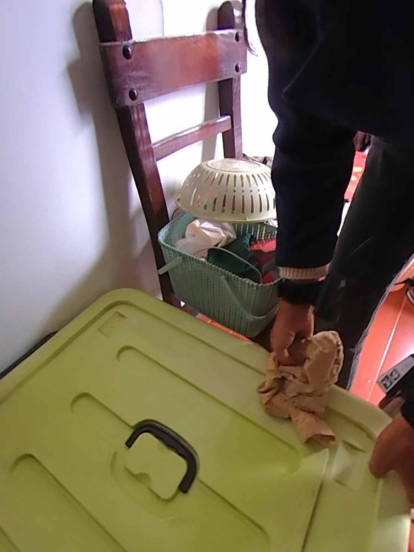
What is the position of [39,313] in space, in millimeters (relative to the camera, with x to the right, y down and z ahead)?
(-310, 69, 518)

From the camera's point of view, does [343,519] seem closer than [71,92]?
Yes

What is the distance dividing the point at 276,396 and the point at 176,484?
0.649 feet

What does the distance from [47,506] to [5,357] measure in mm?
256

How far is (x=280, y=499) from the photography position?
39.6 centimetres

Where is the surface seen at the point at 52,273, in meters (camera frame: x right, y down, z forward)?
(-0.271, -0.004, 0.491)

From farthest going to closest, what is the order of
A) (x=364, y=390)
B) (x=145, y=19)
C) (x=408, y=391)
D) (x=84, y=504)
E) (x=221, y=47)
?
(x=364, y=390) → (x=221, y=47) → (x=145, y=19) → (x=84, y=504) → (x=408, y=391)

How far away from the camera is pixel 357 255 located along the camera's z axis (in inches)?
16.00

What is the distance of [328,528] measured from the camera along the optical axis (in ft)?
1.210

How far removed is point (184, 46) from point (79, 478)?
74.0 cm

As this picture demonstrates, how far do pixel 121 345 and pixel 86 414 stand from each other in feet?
0.457

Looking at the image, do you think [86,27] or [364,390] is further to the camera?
[364,390]

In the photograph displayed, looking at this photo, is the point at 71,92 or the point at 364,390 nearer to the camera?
the point at 71,92

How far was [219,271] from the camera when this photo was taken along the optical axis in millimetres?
484

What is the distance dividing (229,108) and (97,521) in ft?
2.695

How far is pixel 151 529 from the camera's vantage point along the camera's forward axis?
38.2 centimetres

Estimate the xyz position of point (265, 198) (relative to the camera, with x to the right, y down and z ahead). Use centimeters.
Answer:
(12.0, -16.0, 57.4)

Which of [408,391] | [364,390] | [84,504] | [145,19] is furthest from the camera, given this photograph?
[364,390]

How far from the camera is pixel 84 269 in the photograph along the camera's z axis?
57.9cm

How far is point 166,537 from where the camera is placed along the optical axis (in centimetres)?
37.4

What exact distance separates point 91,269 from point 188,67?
0.441 m

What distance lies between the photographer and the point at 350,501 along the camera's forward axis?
0.385m

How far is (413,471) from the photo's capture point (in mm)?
354
